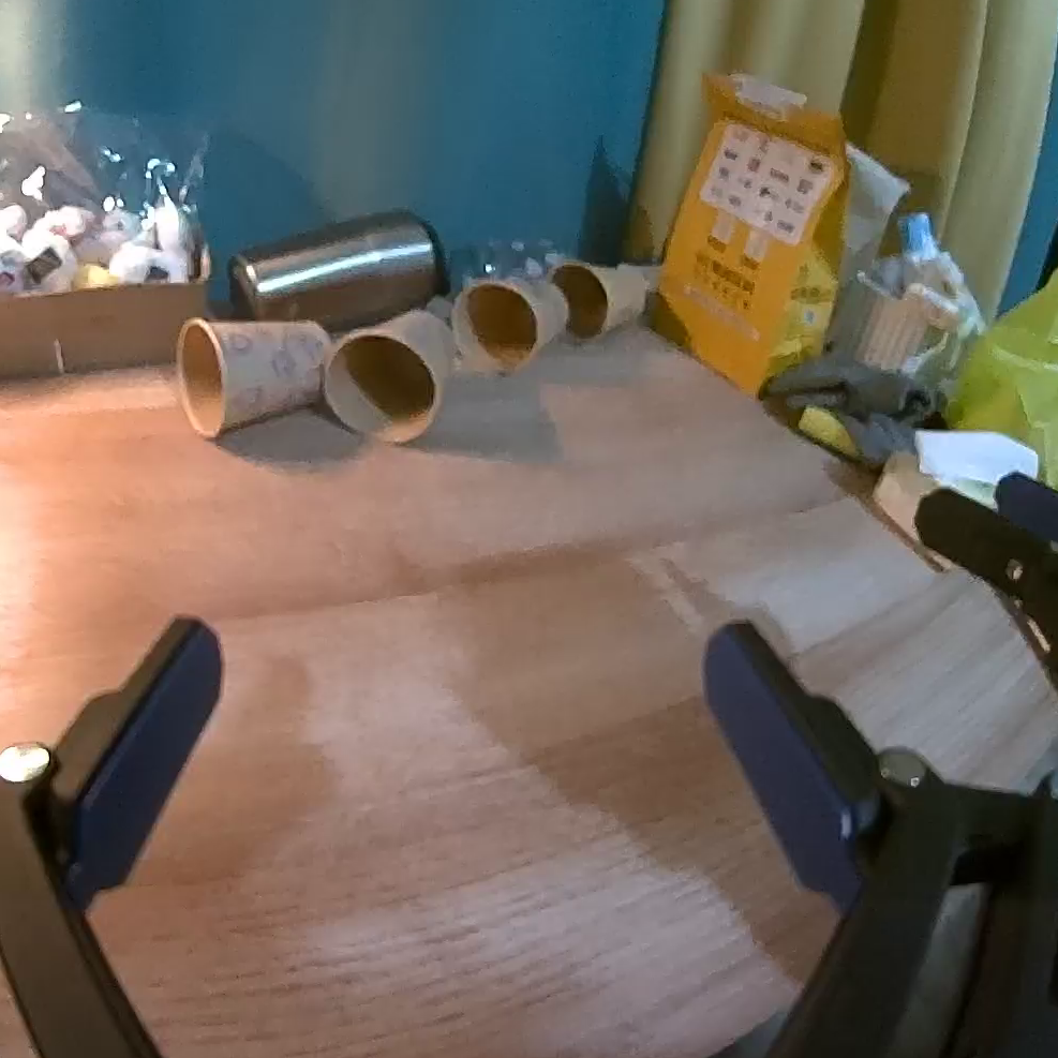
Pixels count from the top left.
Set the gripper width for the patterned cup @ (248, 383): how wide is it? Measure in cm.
5.9
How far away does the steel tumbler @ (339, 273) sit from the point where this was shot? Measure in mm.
468
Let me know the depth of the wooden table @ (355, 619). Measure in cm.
28.9
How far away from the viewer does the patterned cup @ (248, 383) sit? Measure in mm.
351
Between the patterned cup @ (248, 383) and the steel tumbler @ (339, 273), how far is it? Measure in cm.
15.3
